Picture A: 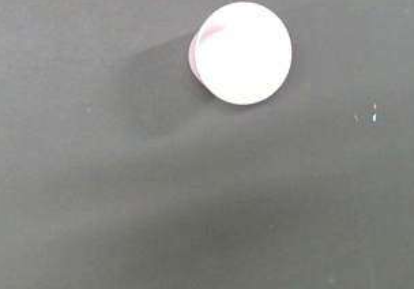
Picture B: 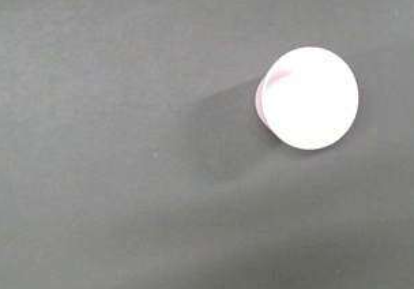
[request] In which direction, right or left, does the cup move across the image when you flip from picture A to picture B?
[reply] right
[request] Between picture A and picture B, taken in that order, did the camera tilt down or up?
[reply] up
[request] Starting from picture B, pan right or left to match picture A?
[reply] right
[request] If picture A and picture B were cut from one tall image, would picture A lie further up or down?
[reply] down
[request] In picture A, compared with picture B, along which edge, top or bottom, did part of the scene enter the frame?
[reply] bottom
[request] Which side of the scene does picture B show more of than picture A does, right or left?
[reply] left
